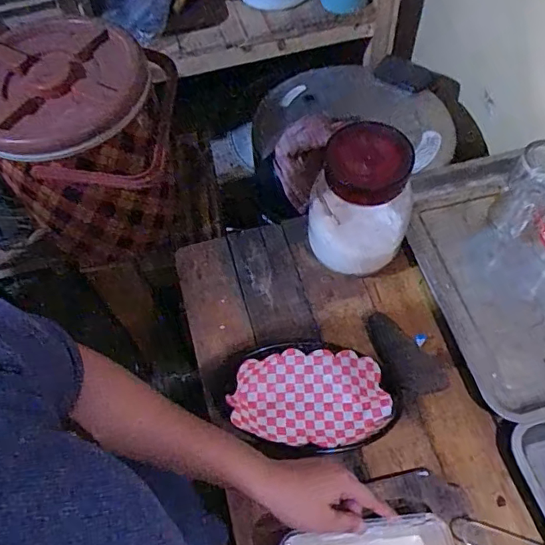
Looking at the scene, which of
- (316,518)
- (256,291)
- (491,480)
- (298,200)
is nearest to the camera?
(316,518)

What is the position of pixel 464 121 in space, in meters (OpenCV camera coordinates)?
(0.393, -0.308, 1.075)

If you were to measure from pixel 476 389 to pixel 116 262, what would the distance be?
0.643 m

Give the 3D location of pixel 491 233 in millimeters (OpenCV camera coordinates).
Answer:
(326, -58, 781)

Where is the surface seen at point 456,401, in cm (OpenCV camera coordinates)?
(22.9, 16.0, 64.7)

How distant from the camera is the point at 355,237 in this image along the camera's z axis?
67.9 cm

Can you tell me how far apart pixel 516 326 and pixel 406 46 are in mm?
756

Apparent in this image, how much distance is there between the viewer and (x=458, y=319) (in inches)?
27.60

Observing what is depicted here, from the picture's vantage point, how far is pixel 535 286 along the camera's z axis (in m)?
0.727

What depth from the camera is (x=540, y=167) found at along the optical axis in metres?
0.697

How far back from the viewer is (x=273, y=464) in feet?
1.618

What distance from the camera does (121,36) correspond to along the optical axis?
30.07 inches

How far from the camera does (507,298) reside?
2.347 feet

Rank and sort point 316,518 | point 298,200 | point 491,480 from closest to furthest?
1. point 316,518
2. point 491,480
3. point 298,200

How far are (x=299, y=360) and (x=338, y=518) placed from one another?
0.735 feet

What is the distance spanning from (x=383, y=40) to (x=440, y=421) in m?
0.889

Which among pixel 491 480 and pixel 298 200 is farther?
pixel 298 200

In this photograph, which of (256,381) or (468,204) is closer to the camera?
(256,381)

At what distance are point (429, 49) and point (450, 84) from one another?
0.107 meters

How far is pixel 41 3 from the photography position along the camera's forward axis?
104.4 cm

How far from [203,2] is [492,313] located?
91.2cm

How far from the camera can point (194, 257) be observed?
2.503 feet

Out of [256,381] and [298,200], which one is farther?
[298,200]
